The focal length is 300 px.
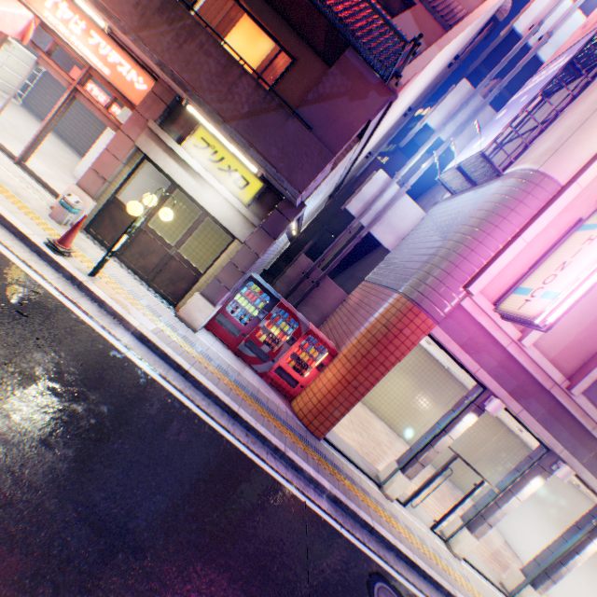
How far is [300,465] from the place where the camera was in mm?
6598

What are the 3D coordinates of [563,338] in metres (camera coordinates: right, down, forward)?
(7.10, 1.06, 7.98)

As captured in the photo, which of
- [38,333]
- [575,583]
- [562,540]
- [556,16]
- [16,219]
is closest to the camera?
[38,333]

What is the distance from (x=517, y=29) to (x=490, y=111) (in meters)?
3.04

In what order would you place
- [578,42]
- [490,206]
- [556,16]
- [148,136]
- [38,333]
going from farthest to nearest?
[556,16] → [578,42] → [490,206] → [148,136] → [38,333]

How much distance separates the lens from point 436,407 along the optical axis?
53.2ft

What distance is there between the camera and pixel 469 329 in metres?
7.96

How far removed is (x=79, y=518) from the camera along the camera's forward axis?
3.08m

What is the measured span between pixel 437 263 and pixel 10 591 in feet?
29.2

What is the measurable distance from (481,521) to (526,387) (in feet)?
14.1

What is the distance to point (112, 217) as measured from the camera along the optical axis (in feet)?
25.2

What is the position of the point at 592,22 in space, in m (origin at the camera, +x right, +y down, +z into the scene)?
(9.07, -8.50, 9.20)

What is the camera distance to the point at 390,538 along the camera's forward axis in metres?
6.94

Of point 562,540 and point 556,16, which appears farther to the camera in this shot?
point 556,16

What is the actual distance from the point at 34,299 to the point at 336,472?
24.1 feet

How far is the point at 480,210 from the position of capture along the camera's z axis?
8.07 m

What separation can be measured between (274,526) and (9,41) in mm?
17759

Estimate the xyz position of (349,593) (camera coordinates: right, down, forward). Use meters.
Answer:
(0.85, 4.93, 4.98)

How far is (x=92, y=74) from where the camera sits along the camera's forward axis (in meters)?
7.69

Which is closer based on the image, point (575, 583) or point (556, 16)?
point (556, 16)

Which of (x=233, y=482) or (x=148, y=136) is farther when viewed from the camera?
(x=148, y=136)

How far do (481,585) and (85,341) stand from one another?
1229 cm

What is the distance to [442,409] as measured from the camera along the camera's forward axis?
639 inches
